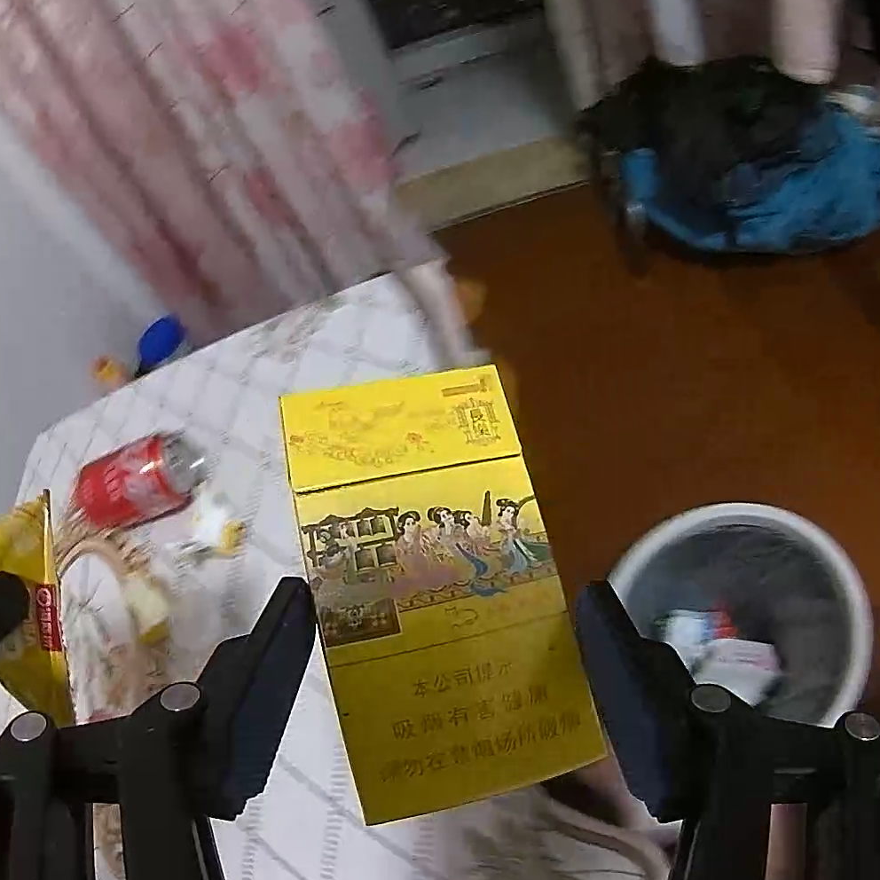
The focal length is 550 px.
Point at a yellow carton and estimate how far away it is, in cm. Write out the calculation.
Position in the image: (438, 601)
Edge pixels: (318, 614), (553, 557)
Span in pixels = √((553 - 318)² + (614 - 557)²) = 242 px
Physical span ≈ 5.2 cm
Depth = focal length × physical span / span in pixels = 550 × 5.2 / 242 = 11.8 cm
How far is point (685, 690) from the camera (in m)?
0.073
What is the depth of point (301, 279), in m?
1.129
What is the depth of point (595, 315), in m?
0.974
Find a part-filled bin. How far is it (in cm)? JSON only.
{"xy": [745, 608], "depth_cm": 54.3}
